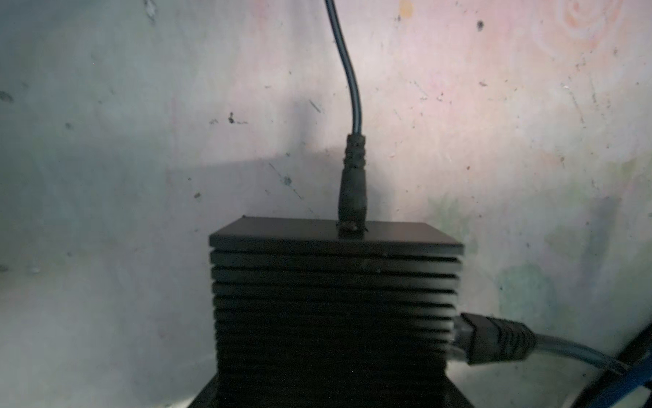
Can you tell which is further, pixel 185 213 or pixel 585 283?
pixel 585 283

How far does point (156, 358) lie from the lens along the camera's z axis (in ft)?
0.28

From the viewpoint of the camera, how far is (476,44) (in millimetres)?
103

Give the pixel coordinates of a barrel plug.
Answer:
[352,183]

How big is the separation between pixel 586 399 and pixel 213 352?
0.718ft

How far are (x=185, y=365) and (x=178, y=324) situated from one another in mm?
16

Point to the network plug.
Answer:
[493, 340]

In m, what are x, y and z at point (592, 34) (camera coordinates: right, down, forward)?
(0.118, -0.069, 0.115)

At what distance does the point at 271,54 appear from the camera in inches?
3.42

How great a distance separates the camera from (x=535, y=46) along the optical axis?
4.30 inches

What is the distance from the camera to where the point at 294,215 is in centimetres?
9.3

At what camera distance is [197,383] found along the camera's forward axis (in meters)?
0.09

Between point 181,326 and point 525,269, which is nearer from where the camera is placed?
point 181,326

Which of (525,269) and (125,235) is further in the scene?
(525,269)

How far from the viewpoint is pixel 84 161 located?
7.8cm

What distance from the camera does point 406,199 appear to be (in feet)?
0.34

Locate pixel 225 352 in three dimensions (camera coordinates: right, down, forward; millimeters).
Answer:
(-26, 36, 62)

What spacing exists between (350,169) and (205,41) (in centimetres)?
6.1

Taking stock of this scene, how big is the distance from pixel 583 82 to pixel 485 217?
2.87 inches
